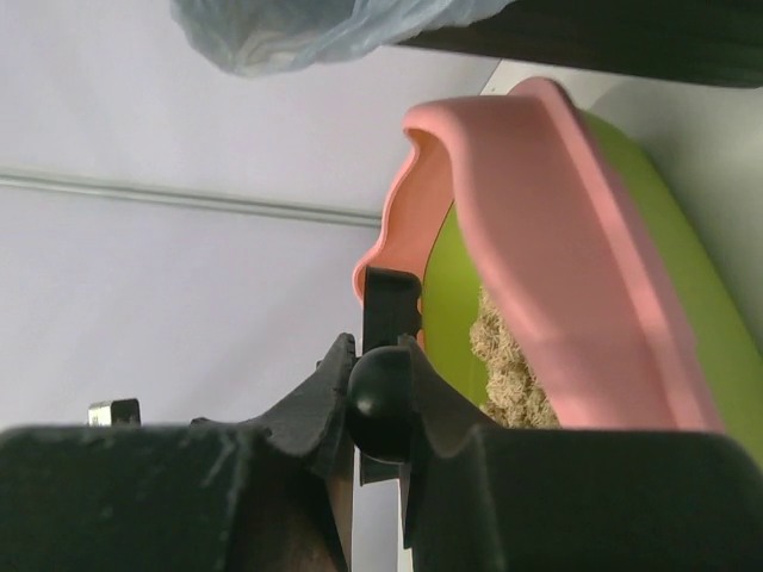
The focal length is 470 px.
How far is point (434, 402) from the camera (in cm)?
9.1
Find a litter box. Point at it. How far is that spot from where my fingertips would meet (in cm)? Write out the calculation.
Where the fingertips would meet: at (378, 344), depth ~ 14.9 cm
Litter box: at (520, 197), depth ~ 24.3 cm
Forward = object depth - fingertip depth = 24.3 - 14.9 = 9.4 cm
Right of the fingertips ~ 7.3 cm
Down from the fingertips ~ -6.6 cm
Total distance = sqrt(forward**2 + right**2 + down**2) = sqrt(9.4**2 + 7.3**2 + (-6.6)**2) = 13.6 cm
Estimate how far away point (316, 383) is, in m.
0.101
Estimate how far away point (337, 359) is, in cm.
11.8
